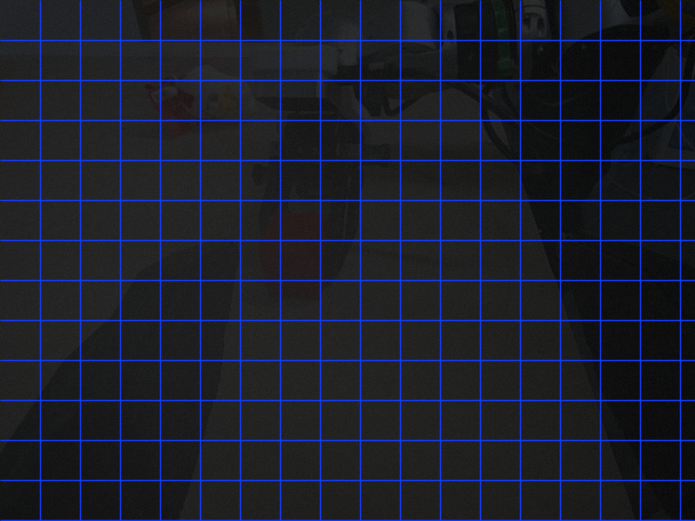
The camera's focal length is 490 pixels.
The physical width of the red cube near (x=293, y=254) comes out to 0.035 metres.
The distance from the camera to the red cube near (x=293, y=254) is 0.251 metres.
